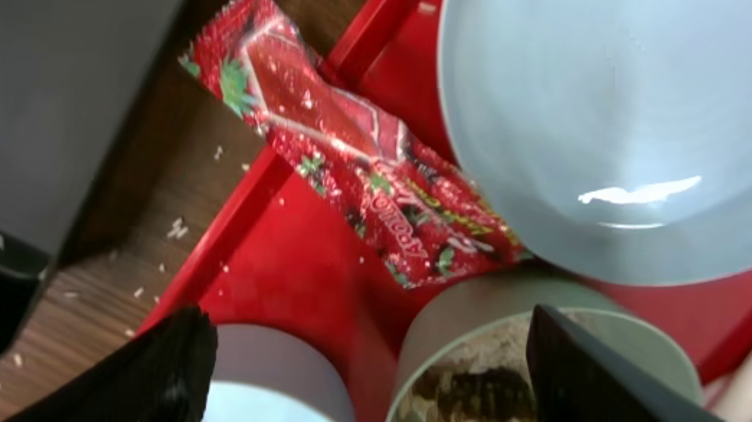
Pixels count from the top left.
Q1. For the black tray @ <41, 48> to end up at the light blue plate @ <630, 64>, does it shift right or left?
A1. Right

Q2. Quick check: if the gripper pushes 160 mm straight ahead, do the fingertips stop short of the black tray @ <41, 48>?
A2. No

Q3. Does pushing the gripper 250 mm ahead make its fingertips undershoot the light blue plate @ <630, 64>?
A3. No

